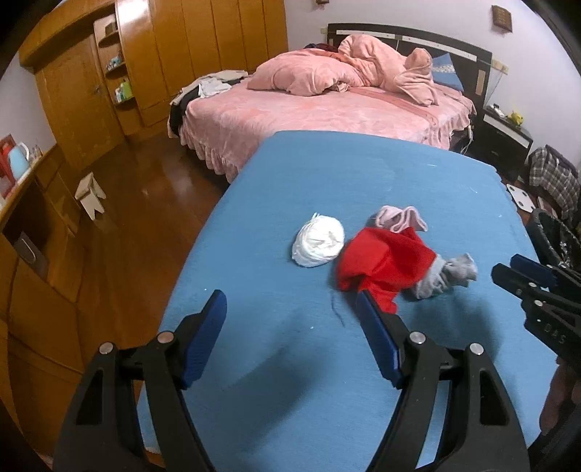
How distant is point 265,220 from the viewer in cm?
30.6

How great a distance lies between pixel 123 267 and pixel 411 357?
4.130 feet

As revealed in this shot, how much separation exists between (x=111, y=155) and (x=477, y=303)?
3442 millimetres

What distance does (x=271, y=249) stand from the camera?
0.272m

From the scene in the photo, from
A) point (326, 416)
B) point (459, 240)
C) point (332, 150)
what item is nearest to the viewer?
point (326, 416)

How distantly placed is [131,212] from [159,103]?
1788 mm

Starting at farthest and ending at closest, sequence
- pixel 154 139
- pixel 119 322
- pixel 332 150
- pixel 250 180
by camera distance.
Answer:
pixel 154 139 → pixel 119 322 → pixel 332 150 → pixel 250 180

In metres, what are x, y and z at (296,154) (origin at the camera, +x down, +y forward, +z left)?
(-0.168, 0.423, -0.009)

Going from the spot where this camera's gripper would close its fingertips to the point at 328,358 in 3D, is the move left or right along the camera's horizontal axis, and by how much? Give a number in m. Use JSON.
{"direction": "right", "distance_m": 0.034}

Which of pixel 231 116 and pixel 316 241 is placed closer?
pixel 316 241

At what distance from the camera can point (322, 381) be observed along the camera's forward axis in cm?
17.0

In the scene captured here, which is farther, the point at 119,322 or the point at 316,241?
the point at 119,322

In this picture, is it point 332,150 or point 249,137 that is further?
point 249,137

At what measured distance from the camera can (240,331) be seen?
20.8cm

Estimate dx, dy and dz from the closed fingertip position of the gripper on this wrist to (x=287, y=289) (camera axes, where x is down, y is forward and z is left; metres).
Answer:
(0.020, 0.105, 0.004)

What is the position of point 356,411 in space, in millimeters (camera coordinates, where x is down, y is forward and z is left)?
(153, 147, -57)

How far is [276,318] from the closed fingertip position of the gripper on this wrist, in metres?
0.097

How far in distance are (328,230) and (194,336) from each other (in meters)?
0.182

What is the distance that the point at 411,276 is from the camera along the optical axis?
19.0 cm

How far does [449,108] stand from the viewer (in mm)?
943

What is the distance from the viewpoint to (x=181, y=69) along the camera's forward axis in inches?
75.11

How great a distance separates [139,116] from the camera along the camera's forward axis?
2035mm

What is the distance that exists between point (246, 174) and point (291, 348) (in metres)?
0.305

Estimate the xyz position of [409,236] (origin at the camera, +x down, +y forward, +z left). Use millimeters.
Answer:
(-2, 210, -123)

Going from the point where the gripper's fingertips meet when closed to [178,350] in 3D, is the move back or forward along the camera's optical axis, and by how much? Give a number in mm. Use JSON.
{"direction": "back", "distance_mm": 64}

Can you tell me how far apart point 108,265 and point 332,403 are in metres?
1.313

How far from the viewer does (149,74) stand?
1680 mm
